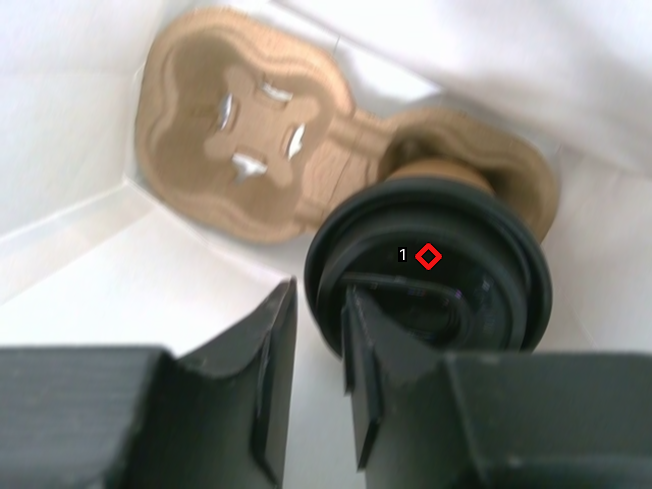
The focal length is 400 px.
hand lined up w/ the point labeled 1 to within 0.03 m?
No

